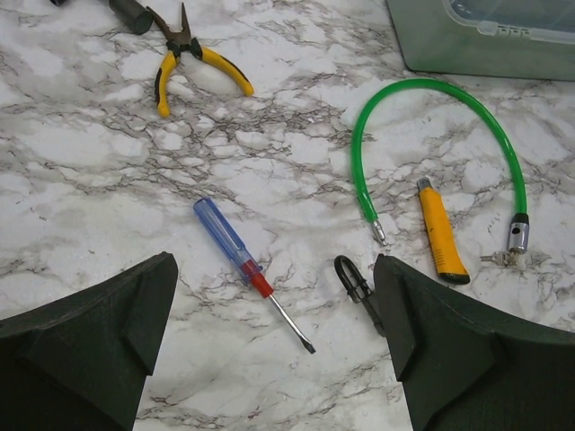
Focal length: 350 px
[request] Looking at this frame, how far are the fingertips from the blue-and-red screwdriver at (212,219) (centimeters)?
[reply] The gap is 21.8 cm.
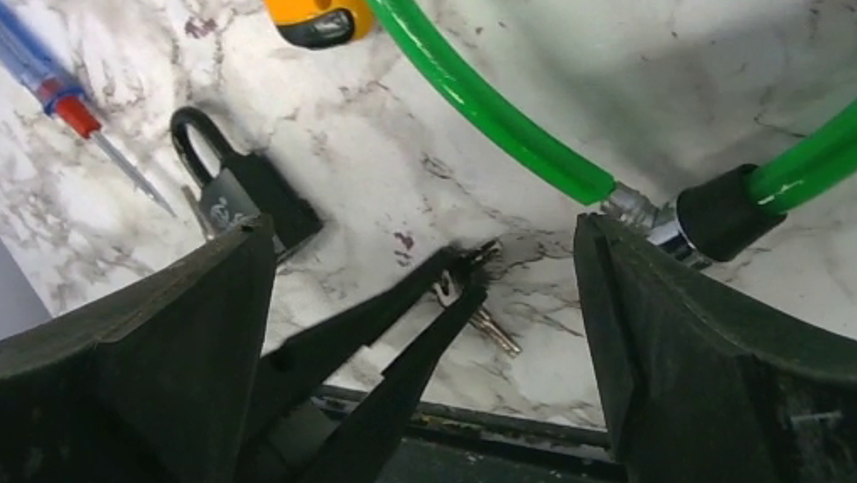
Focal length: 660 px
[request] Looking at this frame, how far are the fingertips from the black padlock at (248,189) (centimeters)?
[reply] The gap is 16.8 cm.
